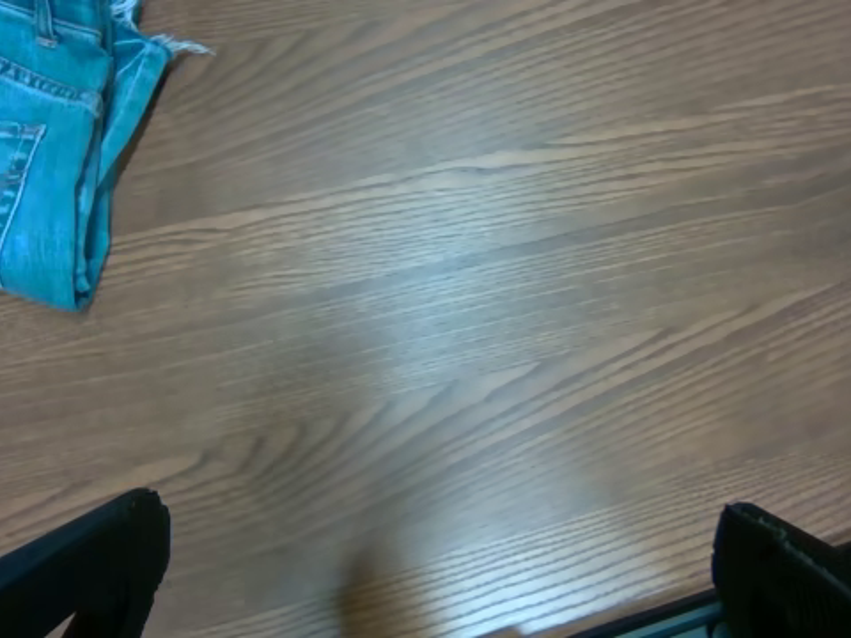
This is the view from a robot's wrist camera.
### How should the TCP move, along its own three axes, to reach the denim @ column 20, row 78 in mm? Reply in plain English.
Estimate: 268 millimetres left, 51 millimetres up and 318 millimetres forward.

